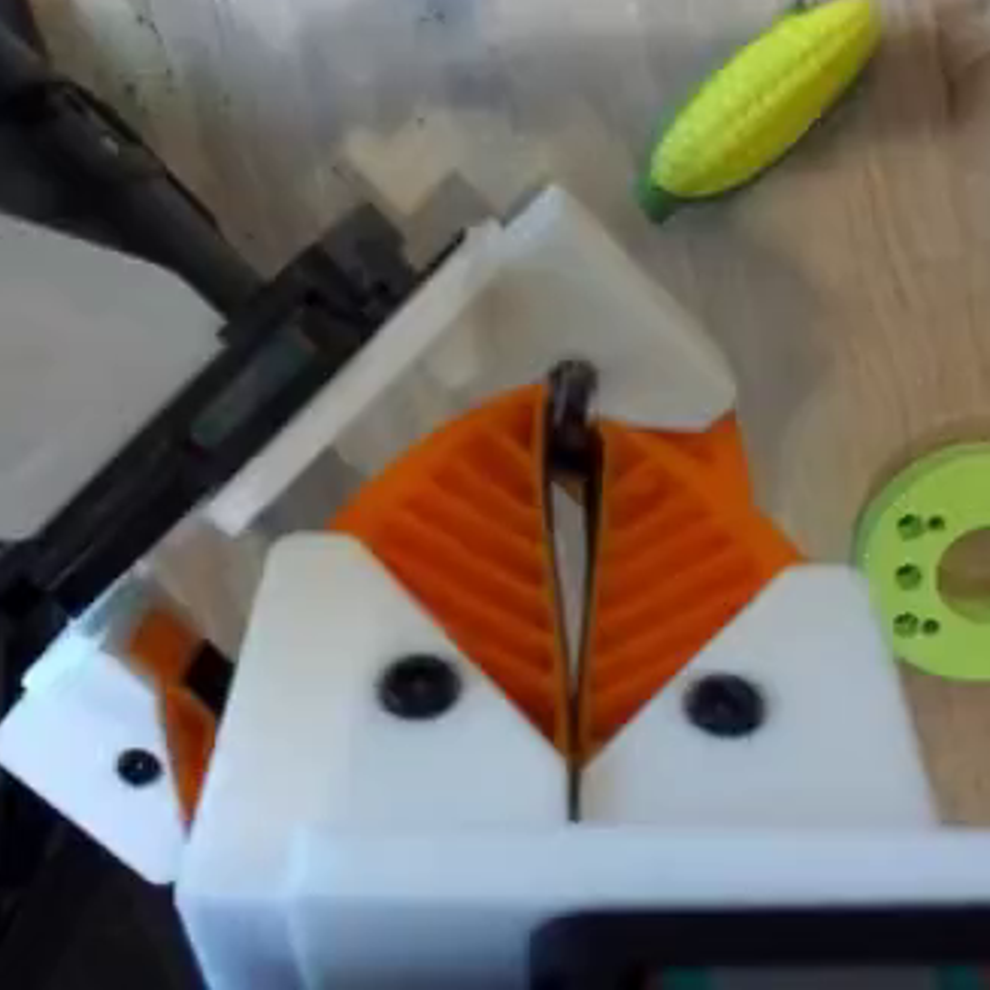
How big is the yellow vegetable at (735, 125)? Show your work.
Real span ≈ 9.1 cm
Edges: (646, 205), (871, 3)
Span in the image = √((871 - 646)² + (205 - 3)²) = 302 px
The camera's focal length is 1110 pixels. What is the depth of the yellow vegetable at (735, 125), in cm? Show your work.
Distance from the camera = focal length · real span / span in the image = 1110 · 9.1 / 302 = 33.4 cm
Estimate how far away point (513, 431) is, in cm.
18.9
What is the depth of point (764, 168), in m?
0.351
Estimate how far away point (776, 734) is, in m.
0.147
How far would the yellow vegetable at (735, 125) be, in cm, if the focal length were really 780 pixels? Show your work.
Distance from the camera = focal length · real span / span in the image = 780 · 9.1 / 302 = 23.5 cm
